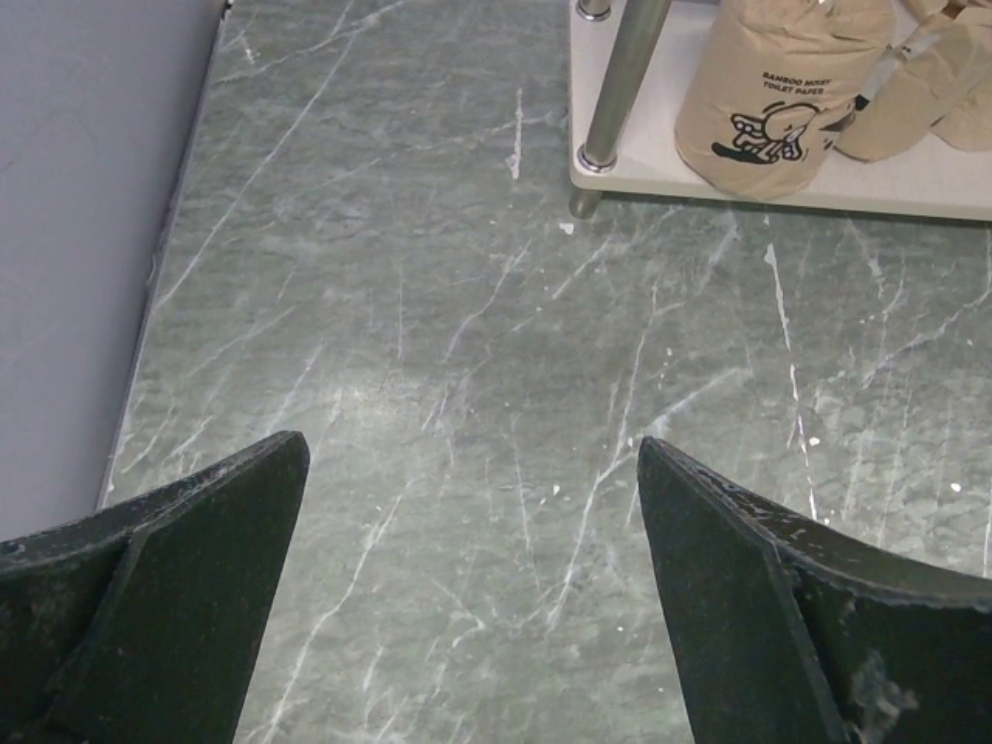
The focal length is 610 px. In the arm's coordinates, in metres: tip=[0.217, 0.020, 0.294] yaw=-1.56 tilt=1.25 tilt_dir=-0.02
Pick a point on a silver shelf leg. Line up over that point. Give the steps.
Silver shelf leg: pixel (642, 22)
Where the gripper would land: (461, 556)
Offset right in the image ≈ 0.089 m
Offset up in the image ≈ 0.280 m
Image right, in the arm's axes = (cos(yaw), sin(yaw)) = (cos(-1.56), sin(-1.56)) = (0.011, -1.000)
Image up, in the arm's axes = (-sin(yaw), cos(yaw)) = (1.000, 0.011)
Move = offset right * image right + offset up * image up = 0.089 * (0.011, -1.000) + 0.280 * (1.000, 0.011) = (0.281, -0.086) m
Goal = tip + move = (0.217, 0.020) + (0.281, -0.086) = (0.498, -0.066) m
Length of the move = sqrt(0.281^2 + (-0.086)^2) = 0.294 m
Already lined up (within 0.02 m)? 0.294 >= 0.02, so no
